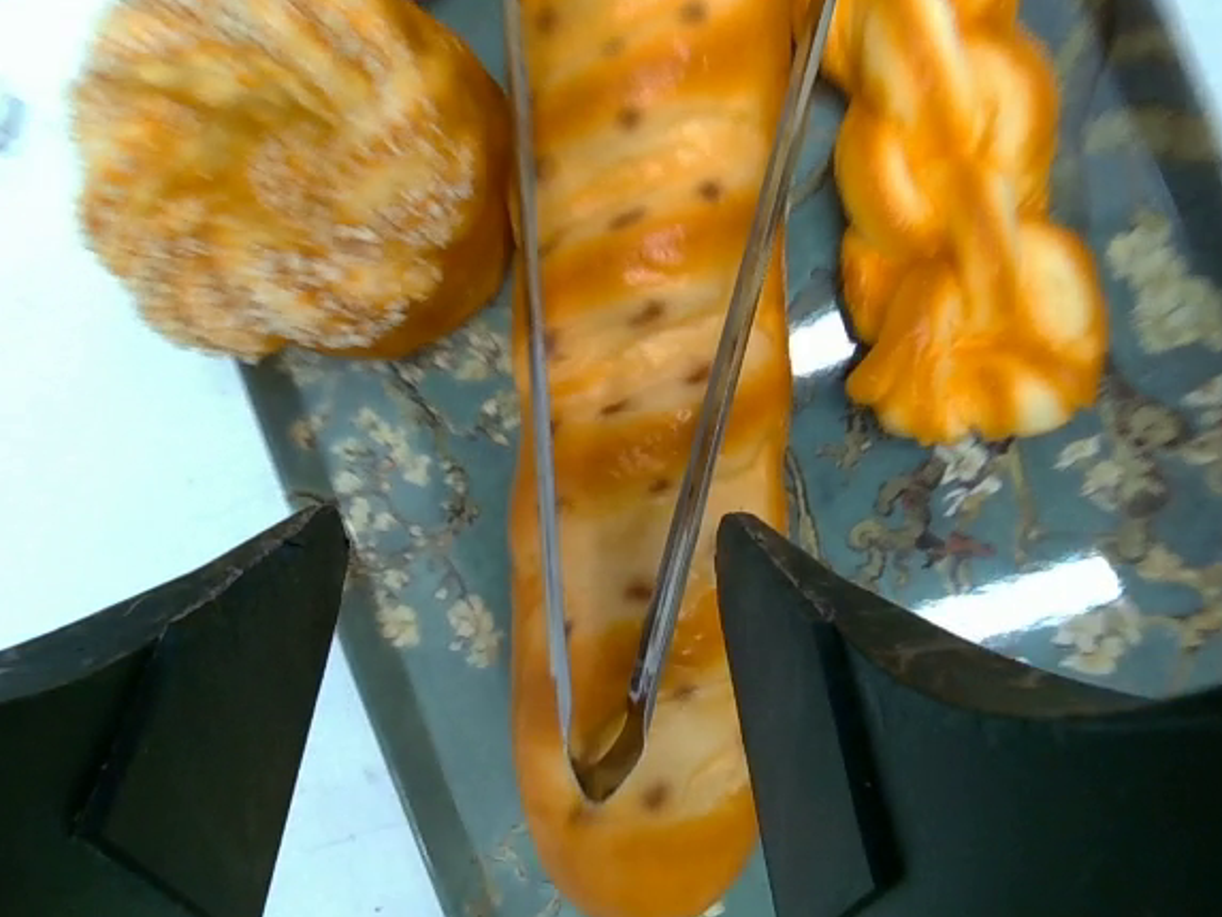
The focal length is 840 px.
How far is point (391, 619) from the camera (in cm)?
30.9
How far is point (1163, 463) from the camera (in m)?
0.249
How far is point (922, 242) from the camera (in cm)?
23.8
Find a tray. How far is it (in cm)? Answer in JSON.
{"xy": [1086, 551], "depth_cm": 25.4}
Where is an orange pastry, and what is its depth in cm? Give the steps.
Location: (295, 141)
Endpoints: (80, 149), (508, 143)
Span in the image = √((508 − 80)² + (149 − 143)²) = 428 px
Actual span ≈ 12.0 cm
Depth = focal length × actual span / span in the image = 840 × 12.0 / 428 = 23.6 cm
